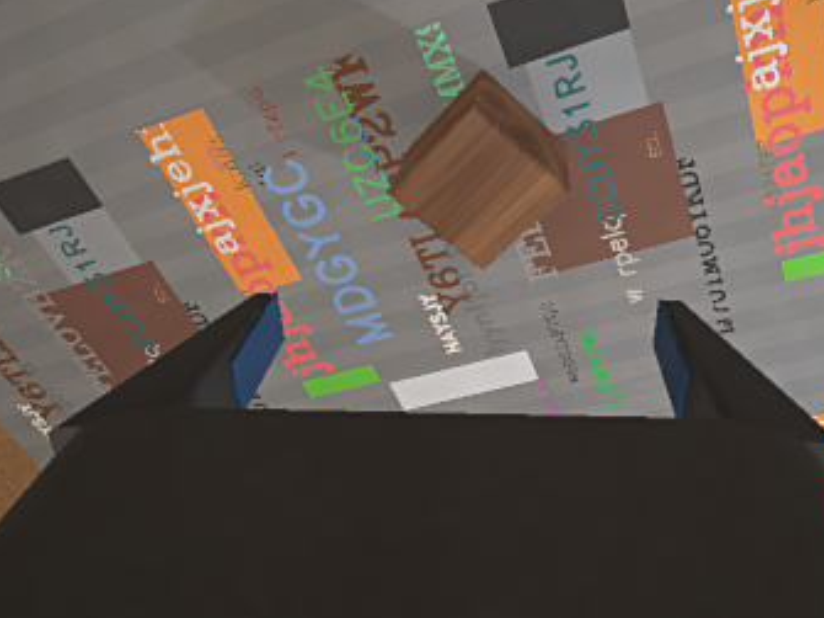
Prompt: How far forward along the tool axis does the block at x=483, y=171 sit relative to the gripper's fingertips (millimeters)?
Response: About 95 mm along the axis.

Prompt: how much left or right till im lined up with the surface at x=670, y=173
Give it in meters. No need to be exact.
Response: 0.08 m right, more or less.

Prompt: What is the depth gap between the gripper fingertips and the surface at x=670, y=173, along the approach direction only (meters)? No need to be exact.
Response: Still 0.14 m.

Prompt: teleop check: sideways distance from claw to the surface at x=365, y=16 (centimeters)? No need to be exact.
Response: Close to 5 cm left.

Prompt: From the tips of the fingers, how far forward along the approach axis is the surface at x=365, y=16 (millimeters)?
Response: 144 mm from the fingertips.

